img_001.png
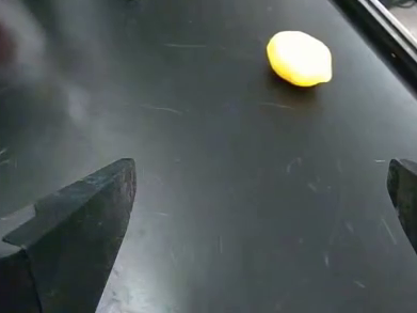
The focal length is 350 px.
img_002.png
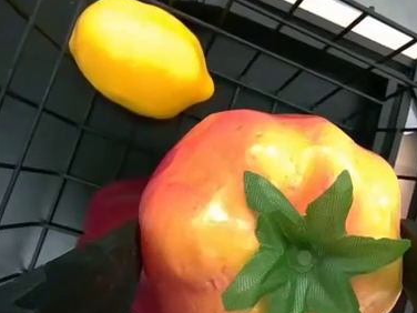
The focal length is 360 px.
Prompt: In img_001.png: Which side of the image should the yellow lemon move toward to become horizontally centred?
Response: left

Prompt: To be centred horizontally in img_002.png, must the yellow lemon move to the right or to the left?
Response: right

